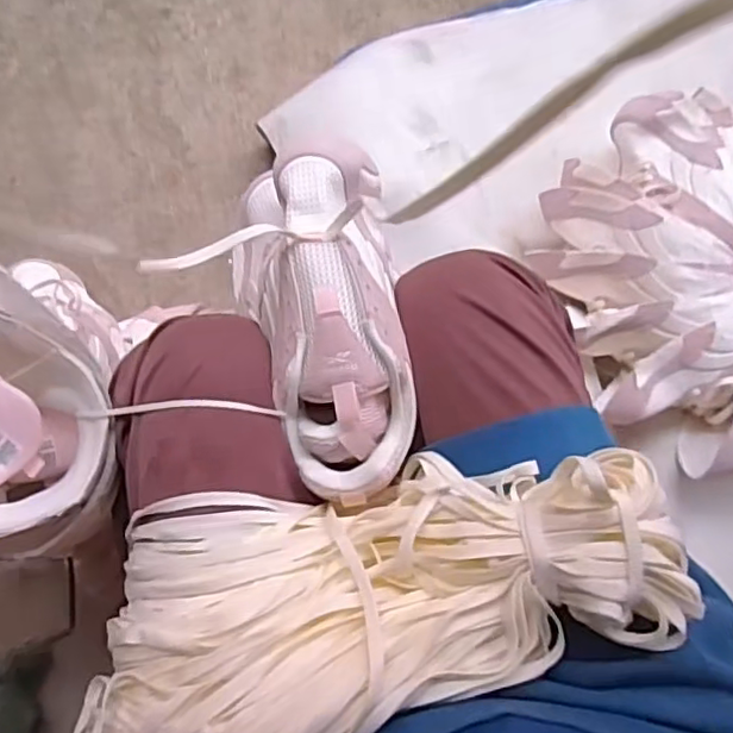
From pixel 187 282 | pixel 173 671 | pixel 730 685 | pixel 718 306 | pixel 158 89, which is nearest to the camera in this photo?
pixel 173 671

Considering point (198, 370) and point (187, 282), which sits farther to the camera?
point (187, 282)

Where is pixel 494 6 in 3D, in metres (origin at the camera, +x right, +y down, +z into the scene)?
(0.198, -0.568, 1.100)

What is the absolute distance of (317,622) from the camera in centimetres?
40.5

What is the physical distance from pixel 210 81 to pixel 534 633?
3.069 ft

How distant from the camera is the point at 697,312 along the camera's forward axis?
2.503 ft

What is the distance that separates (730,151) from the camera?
2.722 ft

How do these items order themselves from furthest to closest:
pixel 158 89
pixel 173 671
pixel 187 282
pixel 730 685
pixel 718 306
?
pixel 158 89, pixel 187 282, pixel 718 306, pixel 730 685, pixel 173 671

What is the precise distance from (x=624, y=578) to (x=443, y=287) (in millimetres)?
213

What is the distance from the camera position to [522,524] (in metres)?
0.41

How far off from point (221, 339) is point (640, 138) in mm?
615

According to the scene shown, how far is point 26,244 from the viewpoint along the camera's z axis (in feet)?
3.08

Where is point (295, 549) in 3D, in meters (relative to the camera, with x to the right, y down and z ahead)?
(-0.045, 0.111, 0.432)

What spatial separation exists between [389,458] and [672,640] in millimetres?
183

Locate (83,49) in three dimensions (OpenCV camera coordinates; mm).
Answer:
(-458, -513, 1075)

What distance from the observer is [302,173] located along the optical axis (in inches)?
18.65

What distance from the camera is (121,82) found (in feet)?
3.44

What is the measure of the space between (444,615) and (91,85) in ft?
3.27

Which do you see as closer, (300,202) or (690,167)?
(300,202)

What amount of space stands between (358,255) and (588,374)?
0.47m

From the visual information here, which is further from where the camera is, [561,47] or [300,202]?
[561,47]

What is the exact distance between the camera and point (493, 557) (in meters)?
0.40

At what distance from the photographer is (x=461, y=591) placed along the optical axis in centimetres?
40.6
